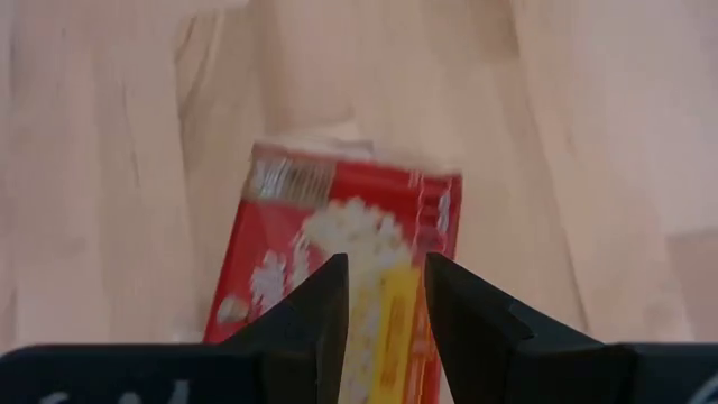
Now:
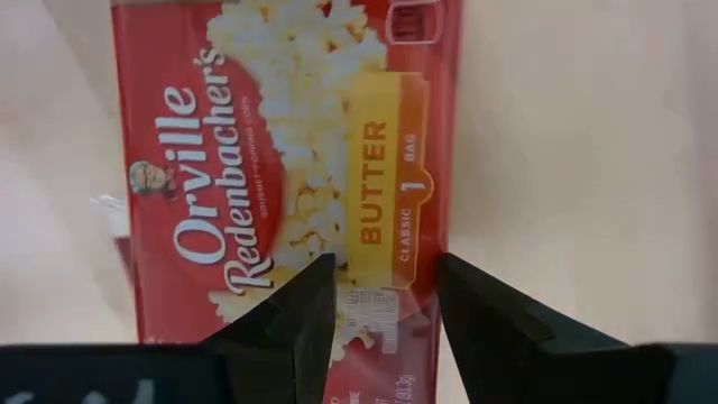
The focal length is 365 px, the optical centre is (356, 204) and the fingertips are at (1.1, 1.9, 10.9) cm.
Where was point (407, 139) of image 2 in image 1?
[420, 312]
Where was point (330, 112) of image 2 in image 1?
[372, 287]
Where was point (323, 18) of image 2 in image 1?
[376, 230]
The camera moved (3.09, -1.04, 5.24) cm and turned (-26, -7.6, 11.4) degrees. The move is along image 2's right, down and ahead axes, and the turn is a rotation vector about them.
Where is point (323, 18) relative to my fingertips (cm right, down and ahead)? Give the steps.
Same point in image 1: (376, 230)
Lens distortion: small
Without the rotation = (376, 230) rotated by (26, 7.6, -11.4) degrees = (417, 47)
Shift in x = 417 − 323 = 94 px
Pixels from centre = 417 − 356 = 61 px
Depth = (focal length × move right − pixels from centre × move ahead) / shift = (365 × 3.09 − 61 × 5.24) / 94 = (1127.85 − 319.64) / 94 = 808.21 / 94 = 8.6 cm
Right of the camera = (x − centre x) × depth / focal length = (323 − 356) × 8.6 / 365 = -0.8 cm
Down from the camera = (y − centre y) × depth / focal length = (18 − 204) × 8.6 / 365 = -4.4 cm
From the fingertips = (right, down, depth) − fingertips = (-0.8, -4.4, 8.6) − (1.1, 1.9, 10.9) = (-1.9, -6.3, -2.3) cm
Would the fingertips close on that exact spot? no
